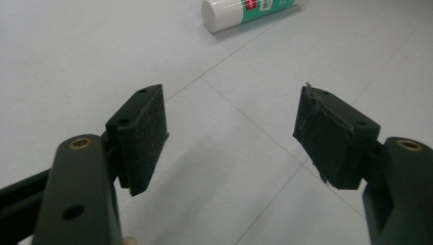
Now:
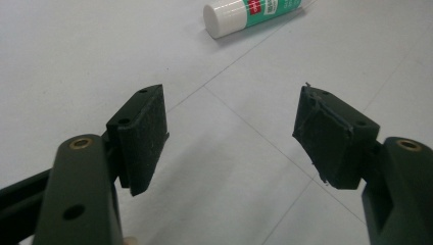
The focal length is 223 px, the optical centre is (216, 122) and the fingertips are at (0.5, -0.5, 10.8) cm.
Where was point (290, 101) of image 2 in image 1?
[284, 92]
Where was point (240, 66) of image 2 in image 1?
[236, 59]
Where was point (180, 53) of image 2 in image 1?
[178, 46]
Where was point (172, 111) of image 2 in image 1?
[169, 100]
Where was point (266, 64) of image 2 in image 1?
[261, 58]
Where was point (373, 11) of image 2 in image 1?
[366, 9]
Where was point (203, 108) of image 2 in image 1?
[200, 98]
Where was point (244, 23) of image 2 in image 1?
[240, 19]
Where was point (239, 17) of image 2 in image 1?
[235, 12]
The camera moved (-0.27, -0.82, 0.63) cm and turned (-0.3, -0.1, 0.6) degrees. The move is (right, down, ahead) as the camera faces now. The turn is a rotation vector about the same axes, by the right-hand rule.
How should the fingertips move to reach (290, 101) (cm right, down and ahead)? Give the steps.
Same point in image 1: (284, 92)
Lens distortion: small
Corrected for the turn = (284, 92) rotated by (0.3, 0.1, -0.6) degrees = (284, 90)
Parallax in y = 90 − 101 = -11 px
Pixels from centre = 90 − 122 = -32 px
Depth = (focal length × move down − pixels from centre × move ahead) / parallax = (223 × (-0.82) − (-32) × 0.63) / (-11) = (-182.86 − (-20.16)) / (-11) = -162.7 / (-11) = 14.8 cm
Right of the camera = (x − centre x) × depth / focal length = (290 − 216) × 14.8 / 223 = 4.9 cm
Down from the camera = (y − centre y) × depth / focal length = (101 − 122) × 14.8 / 223 = -1.4 cm
From the fingertips = (right, down, depth) − fingertips = (4.9, -1.4, 14.8) − (0.5, -0.5, 10.8) = (4.4, -0.9, 4.0) cm
Between the fingers? no
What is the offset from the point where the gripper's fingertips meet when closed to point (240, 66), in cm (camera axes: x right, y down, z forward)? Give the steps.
Same point in image 1: (236, 59)
Lens distortion: small
Corrected for the turn = (236, 59) rotated by (0.3, 0.1, -0.6) degrees = (236, 58)
Parallax in y = 58 − 66 = -8 px, too small to triangulate
Estimated depth ≈ 16.7 cm
Right of the camera = (x − centre x) × depth / focal length = (240 − 216) × 16.7 / 223 = 1.8 cm
Down from the camera = (y − centre y) × depth / focal length = (66 − 122) × 16.7 / 223 = -4.2 cm
From the fingertips = (right, down, depth) − fingertips = (1.8, -4.2, 16.7) − (0.5, -0.5, 10.8) = (1.3, -3.7, 5.9) cm
Between the fingers? no
